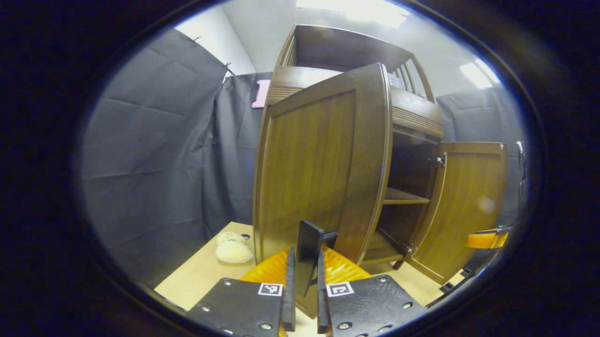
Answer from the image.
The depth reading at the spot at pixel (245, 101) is 102.2 cm.
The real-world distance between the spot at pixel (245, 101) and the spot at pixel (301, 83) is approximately 88.1 cm.
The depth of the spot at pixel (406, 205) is 51.3 cm.
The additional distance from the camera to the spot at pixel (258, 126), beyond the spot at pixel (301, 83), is 69.3 cm.
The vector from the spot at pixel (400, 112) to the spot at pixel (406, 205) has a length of 43.7 cm.
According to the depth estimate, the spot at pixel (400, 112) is 34.0 cm from the camera.
